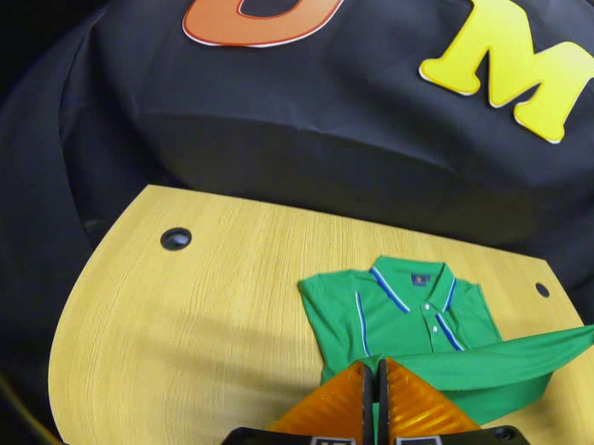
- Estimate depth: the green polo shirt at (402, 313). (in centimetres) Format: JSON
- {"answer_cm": 36.1}
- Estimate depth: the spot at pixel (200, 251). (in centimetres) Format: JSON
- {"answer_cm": 41.7}
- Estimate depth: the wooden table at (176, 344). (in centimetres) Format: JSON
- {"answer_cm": 28.1}
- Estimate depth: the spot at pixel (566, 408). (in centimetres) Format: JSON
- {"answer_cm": 17.9}
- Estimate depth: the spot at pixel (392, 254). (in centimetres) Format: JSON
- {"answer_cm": 47.9}
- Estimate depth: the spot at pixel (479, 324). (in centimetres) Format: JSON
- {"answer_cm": 33.7}
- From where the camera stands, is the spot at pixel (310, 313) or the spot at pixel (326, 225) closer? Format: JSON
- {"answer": "spot at pixel (310, 313)"}
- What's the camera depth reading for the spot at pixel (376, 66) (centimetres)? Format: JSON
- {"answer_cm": 34.1}
